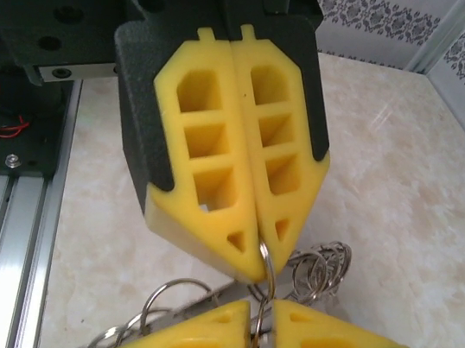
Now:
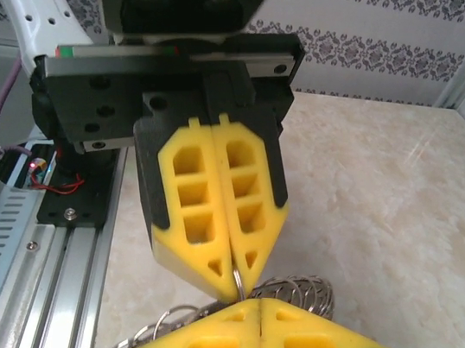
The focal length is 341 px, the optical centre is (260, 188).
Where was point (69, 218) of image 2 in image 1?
[11, 165]
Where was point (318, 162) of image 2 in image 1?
hidden
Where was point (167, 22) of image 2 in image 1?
moved
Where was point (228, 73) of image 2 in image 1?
moved
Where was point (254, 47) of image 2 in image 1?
moved
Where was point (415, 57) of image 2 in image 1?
[392, 16]
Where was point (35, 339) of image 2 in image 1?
out of view
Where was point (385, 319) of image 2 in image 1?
[347, 278]
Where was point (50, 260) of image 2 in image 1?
out of view
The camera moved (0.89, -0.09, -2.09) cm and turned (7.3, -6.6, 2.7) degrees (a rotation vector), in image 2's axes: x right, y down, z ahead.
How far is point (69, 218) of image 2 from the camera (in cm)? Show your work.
Match in image 1: (11, 165)
Lens distortion: small
Without the rotation = (11, 165) rotated by (-7.3, 6.6, -2.7) degrees = (67, 219)
Parallax in x = 67 - 69 = -2 px, too small to triangulate
Depth ≈ 38.0 cm
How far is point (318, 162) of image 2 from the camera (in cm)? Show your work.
Match in image 1: hidden, so can't triangulate
Depth ≈ 55.3 cm
